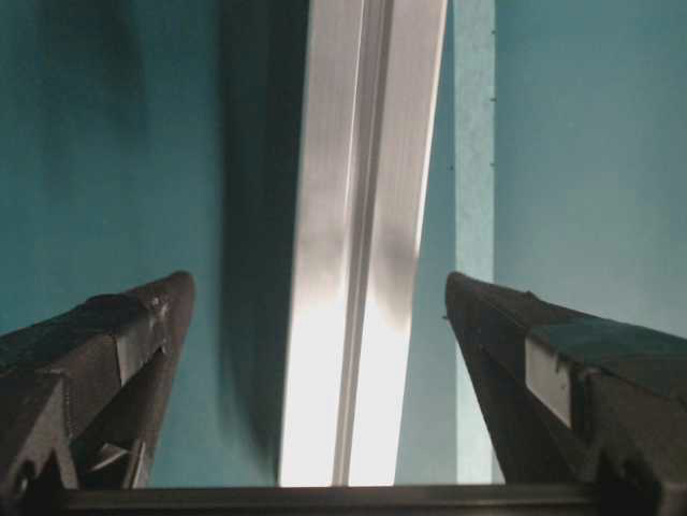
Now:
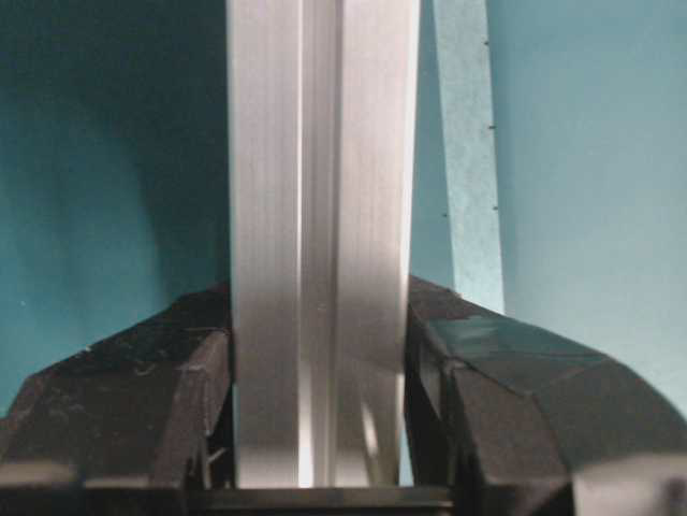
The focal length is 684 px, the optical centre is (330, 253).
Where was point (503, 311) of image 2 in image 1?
[493, 247]
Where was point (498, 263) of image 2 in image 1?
[491, 209]
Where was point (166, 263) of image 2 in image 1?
[225, 195]
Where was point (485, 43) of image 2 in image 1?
[492, 32]
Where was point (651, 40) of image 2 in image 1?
[622, 38]
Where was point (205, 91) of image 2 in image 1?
[266, 57]
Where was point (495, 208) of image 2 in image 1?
[491, 164]
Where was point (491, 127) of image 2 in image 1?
[492, 99]
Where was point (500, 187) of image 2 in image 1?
[497, 148]
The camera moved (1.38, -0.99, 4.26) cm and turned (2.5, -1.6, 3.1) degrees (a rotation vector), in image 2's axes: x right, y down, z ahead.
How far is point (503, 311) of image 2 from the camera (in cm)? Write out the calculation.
Match in image 1: (493, 247)
Lens distortion: small
With the camera's turn undone = (493, 247) rotated by (-2.5, 1.6, -3.1) degrees = (514, 268)
Shift in y = 268 - 311 = -43 px
Pixels from centre = 268 - 253 = 15 px
Depth = (focal length * move down - pixels from centre * move ahead) / shift = (684 * (-0.99) - 15 * 4.26) / (-43) = (-677.16 - 63.9) / (-43) = -741.06 / (-43) = 17.2 cm
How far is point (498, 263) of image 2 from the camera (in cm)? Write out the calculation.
Match in image 1: (491, 209)
Lens distortion: small
With the camera's turn undone = (491, 209) rotated by (-2.5, 1.6, -3.1) degrees = (509, 229)
Shift in y = 229 - 263 = -34 px
Pixels from centre = 229 - 253 = -24 px
Depth = (focal length * move down - pixels from centre * move ahead) / shift = (684 * (-0.99) - (-24) * 4.26) / (-34) = (-677.16 - (-102.24)) / (-34) = -574.92 / (-34) = 16.9 cm
